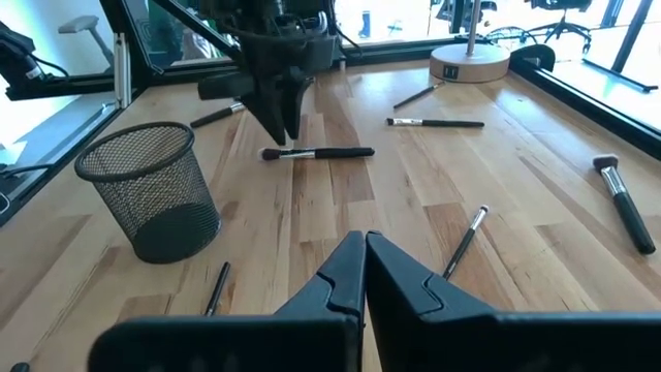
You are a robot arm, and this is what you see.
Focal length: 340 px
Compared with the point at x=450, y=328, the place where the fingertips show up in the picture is higher.
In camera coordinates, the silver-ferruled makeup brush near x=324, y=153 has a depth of 41.9 cm.
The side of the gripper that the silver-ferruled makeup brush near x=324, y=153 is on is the left.
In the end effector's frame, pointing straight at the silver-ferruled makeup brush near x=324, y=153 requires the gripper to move down.
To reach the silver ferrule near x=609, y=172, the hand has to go right.
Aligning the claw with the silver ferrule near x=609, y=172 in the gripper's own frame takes 26.8 cm to the right and 5.0 cm down.
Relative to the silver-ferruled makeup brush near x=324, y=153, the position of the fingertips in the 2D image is lower.
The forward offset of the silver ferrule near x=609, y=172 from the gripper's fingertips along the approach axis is 22.8 cm.
